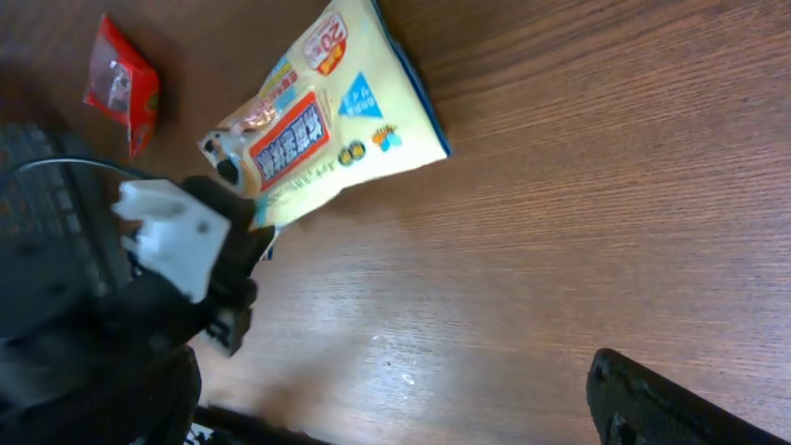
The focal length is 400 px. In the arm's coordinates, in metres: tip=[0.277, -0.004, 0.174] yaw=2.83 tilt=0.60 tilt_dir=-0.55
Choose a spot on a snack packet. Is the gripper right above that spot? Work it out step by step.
Snack packet: at (336, 127)
Where the gripper would land: (562, 206)
Error right in the picture ≈ -0.146 m
Error up in the picture ≈ 0.041 m
Picture right, in the arm's axes = (cos(yaw), sin(yaw)) = (cos(2.83), sin(2.83)) = (-0.952, 0.307)
Picture up, in the arm's axes = (-sin(yaw), cos(yaw)) = (-0.307, -0.952)
Move = error right * picture right + error up * picture up = -0.146 * (-0.952, 0.307) + 0.041 * (-0.307, -0.952) = (0.126, -0.084) m
New position = tip + move = (0.277, -0.004) + (0.126, -0.084) = (0.403, -0.088) m
Distance to move = sqrt(0.126^2 + (-0.084)^2) = 0.151 m
Lined up (within 0.02 m)? 0.151 >= 0.02, so no
